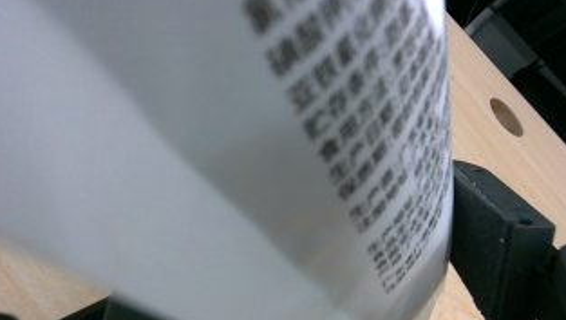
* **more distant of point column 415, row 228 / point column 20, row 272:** point column 20, row 272
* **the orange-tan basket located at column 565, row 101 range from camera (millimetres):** No orange-tan basket in view
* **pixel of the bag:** column 207, row 118
